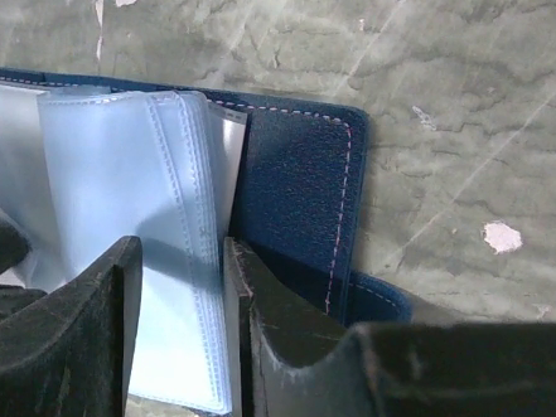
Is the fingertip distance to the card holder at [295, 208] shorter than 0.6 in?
no
